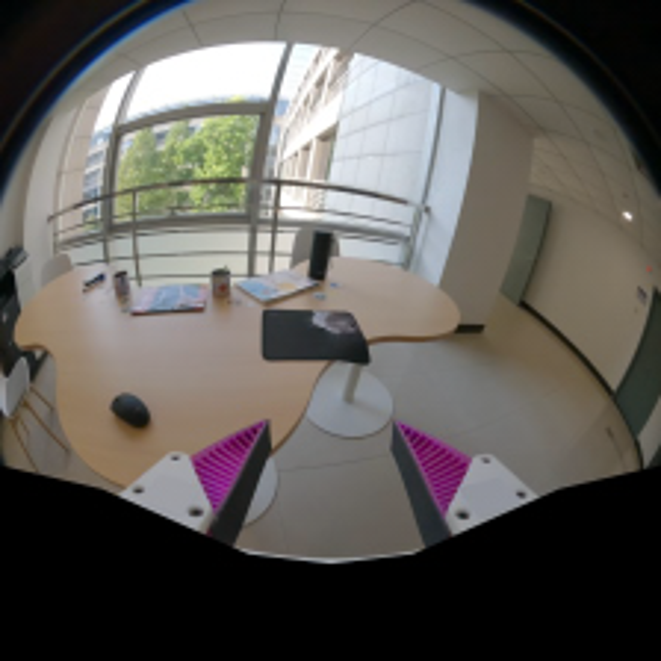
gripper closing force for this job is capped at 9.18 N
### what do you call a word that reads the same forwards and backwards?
a palindrome

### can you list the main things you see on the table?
mouse, mousepad, two cup-like containers, colourful booklets, upright dark object

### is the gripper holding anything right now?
no, it's empty

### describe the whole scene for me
an open gripper with pink ribbed fingers faces a curvy wooden table with a few items on it. behind the table is a big window with a metal railing, looking out on trees and buildings. a tiled floor and a hallway area are off to the right.

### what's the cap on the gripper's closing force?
the closing force is capped at 9.18 N.

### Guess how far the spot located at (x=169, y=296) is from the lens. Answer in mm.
783 mm

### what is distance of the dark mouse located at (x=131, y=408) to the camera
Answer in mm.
364 mm

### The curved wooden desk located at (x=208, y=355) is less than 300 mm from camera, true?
No

